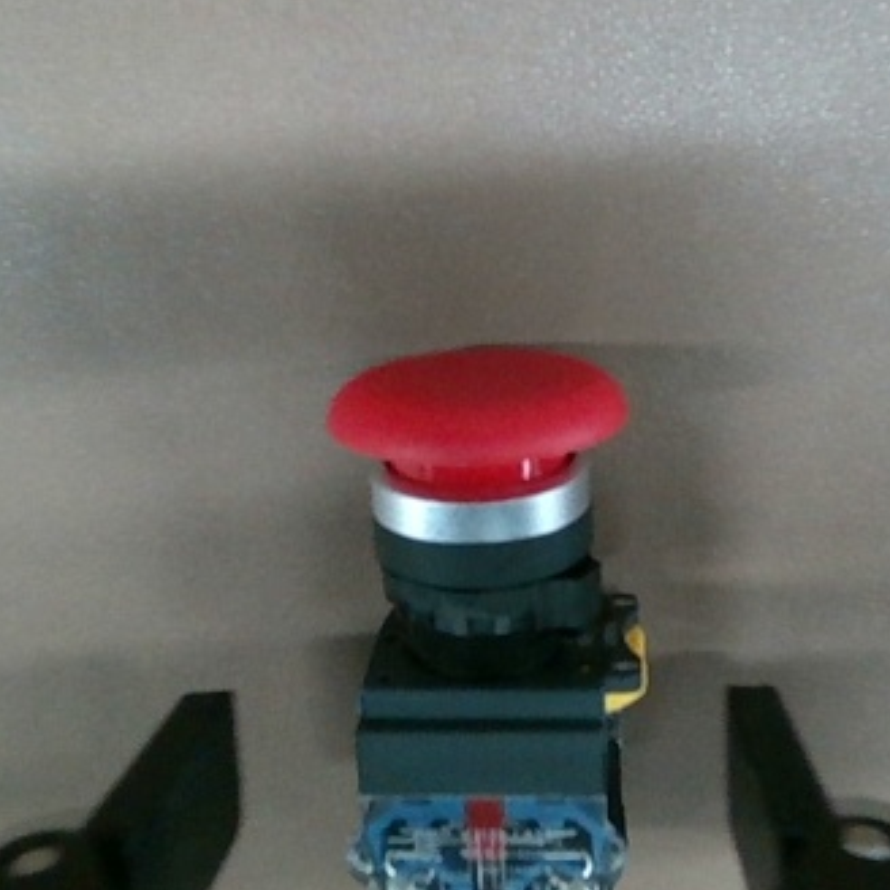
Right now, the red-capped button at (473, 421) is 2.4 inches from the gripper tips.
